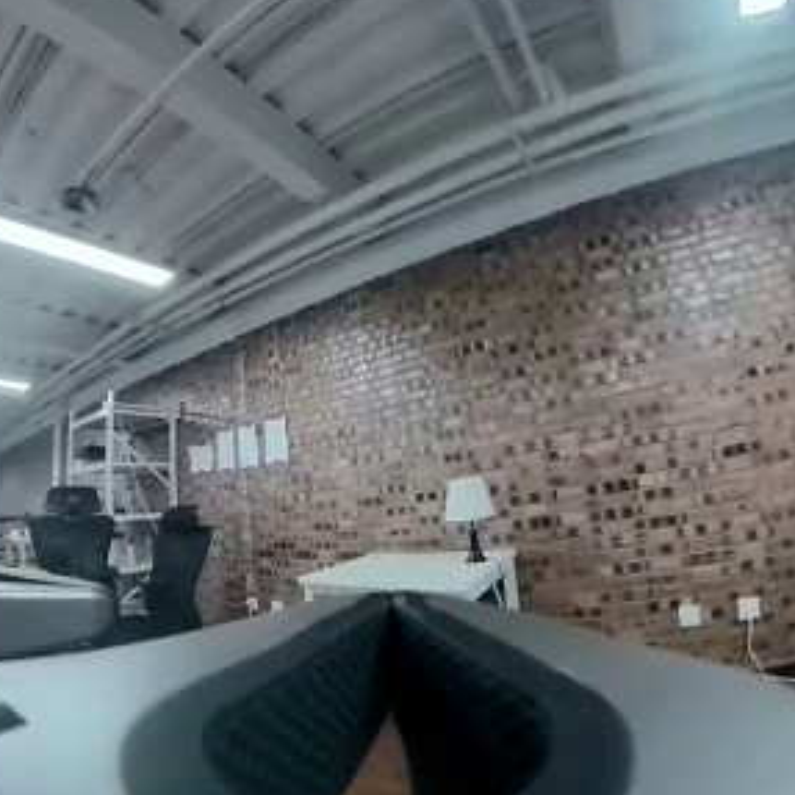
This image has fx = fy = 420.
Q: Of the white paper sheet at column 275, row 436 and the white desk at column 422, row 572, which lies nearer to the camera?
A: It looks like the white desk is nearer.
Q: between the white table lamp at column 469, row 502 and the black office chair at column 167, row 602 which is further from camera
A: The black office chair is deeper.
